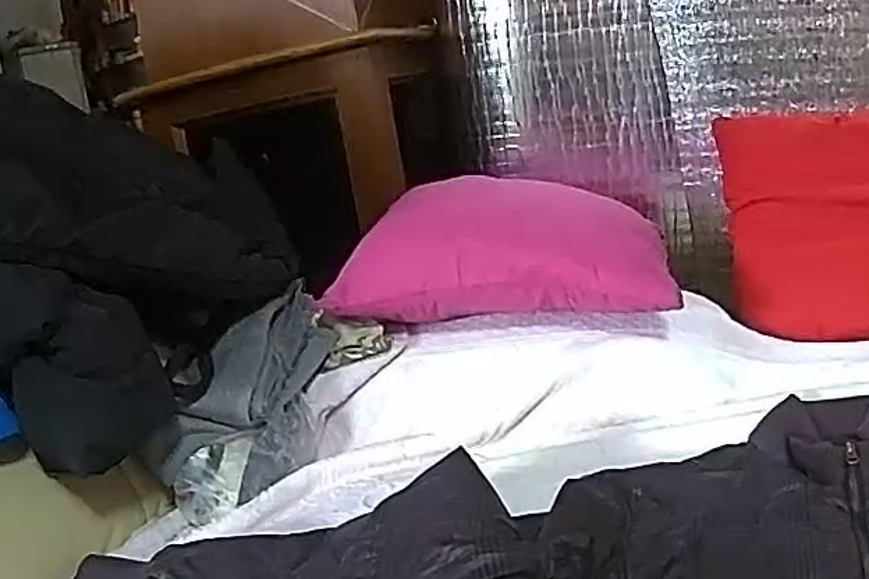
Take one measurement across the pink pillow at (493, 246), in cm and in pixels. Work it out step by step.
Real size ~ 37.5 cm
Endpoints: (353, 253), (662, 238)
Size in pixels = sqrt((662 - 353)**2 + (253 - 238)**2) = 309 px
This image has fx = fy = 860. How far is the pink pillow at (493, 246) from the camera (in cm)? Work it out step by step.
Distance = focal length * real size / size in pixels = 860 * 37.5 / 309 = 104.4 cm
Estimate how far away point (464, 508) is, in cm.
65.0
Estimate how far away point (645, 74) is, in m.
1.250
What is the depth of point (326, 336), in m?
0.953
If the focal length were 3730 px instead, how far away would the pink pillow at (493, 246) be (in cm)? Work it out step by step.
Distance = focal length * real size / size in pixels = 3730 * 37.5 / 309 = 452.7 cm
